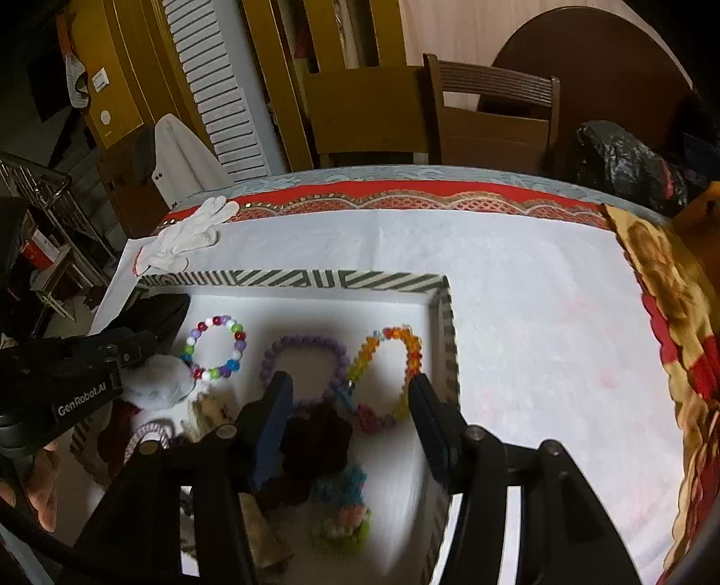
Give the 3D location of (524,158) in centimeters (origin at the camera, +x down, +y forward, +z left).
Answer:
(-41.6, 56.8, -49.2)

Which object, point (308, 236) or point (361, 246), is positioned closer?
point (361, 246)

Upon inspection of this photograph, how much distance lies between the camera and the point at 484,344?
19.5 centimetres

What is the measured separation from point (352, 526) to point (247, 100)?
3.414 feet

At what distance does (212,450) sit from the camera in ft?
0.22

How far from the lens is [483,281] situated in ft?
0.75

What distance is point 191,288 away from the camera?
261 mm

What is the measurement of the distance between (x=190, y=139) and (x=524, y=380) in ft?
3.20

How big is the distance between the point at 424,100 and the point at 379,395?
0.74 m

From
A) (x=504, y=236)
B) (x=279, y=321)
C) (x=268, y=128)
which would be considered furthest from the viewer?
(x=268, y=128)

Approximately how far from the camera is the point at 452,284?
0.23 metres

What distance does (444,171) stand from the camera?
354 mm

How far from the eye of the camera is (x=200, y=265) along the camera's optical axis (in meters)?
0.31

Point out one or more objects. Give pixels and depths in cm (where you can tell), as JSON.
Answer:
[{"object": "multicoloured bead bracelet", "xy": [215, 348]}, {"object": "purple bead bracelet", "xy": [304, 367]}, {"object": "white table cover", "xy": [540, 324], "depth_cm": 19.5}, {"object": "striped-rim white tray", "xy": [315, 279], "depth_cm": 21.9}, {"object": "orange-yellow crystal bracelet", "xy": [392, 374]}]

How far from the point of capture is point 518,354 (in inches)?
7.26

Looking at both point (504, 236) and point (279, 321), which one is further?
point (504, 236)

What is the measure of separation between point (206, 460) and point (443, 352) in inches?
6.17

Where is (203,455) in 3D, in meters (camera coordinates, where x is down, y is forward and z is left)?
(0.043, 0.064, 0.043)
